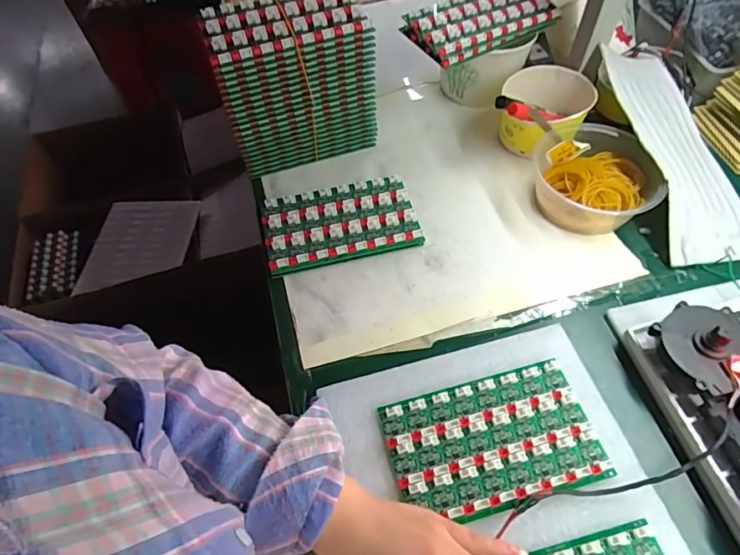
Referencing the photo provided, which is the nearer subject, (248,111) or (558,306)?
(558,306)

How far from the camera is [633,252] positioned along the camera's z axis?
537mm

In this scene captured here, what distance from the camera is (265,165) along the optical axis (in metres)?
0.608

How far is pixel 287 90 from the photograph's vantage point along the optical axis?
0.544 meters

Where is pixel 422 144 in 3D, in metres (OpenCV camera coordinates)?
(0.071, -0.181, 0.644)

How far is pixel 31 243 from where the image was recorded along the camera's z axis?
1131mm

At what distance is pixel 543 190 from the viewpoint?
0.558 metres

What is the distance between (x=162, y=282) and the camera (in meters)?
0.877

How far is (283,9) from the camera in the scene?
1.737 feet

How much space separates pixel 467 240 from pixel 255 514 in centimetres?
35.6

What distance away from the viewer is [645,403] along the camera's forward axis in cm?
45.0

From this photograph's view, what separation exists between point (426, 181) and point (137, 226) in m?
0.797

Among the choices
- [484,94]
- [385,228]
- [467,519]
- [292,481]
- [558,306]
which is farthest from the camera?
[484,94]

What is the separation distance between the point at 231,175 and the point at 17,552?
47.54 inches

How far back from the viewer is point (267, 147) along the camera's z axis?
59.2 centimetres

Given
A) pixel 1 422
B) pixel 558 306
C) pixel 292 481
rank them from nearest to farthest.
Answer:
pixel 1 422
pixel 292 481
pixel 558 306

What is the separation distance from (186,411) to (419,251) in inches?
11.68

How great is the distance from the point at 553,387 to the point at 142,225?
1003mm

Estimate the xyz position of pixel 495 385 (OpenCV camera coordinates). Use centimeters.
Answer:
(11.5, 9.9, 43.4)

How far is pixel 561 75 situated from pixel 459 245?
0.281 meters

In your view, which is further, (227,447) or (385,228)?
(385,228)

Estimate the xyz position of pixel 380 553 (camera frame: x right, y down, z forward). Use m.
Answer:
(0.007, 0.188, 0.323)

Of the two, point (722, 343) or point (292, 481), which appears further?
point (722, 343)
